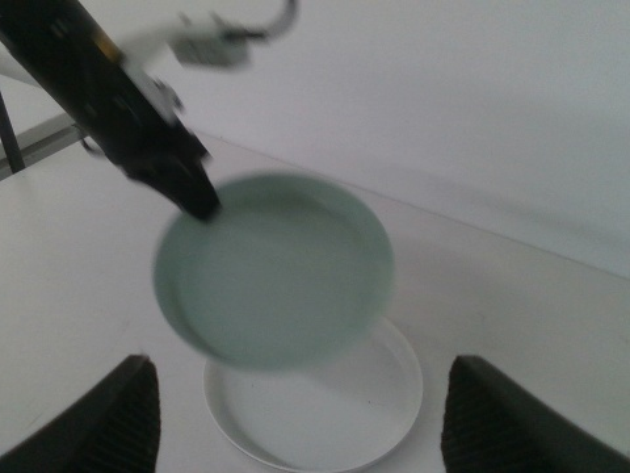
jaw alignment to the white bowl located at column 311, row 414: right: 2.7 cm, down: 23.2 cm
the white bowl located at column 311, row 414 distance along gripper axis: 31.0 cm
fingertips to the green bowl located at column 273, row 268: 34.7 cm
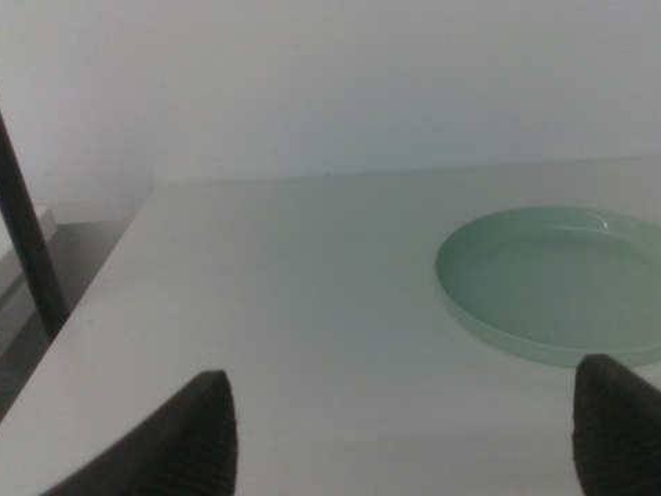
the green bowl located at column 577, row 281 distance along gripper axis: 29.5 cm
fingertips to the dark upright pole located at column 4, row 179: 35.3 cm
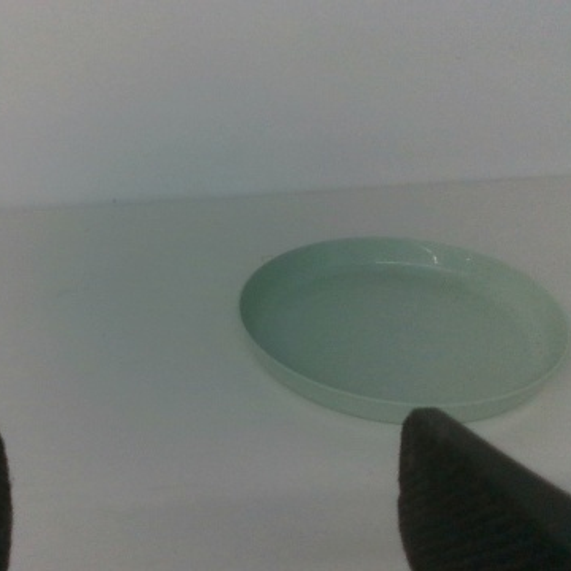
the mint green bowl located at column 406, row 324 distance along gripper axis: 29.5 cm
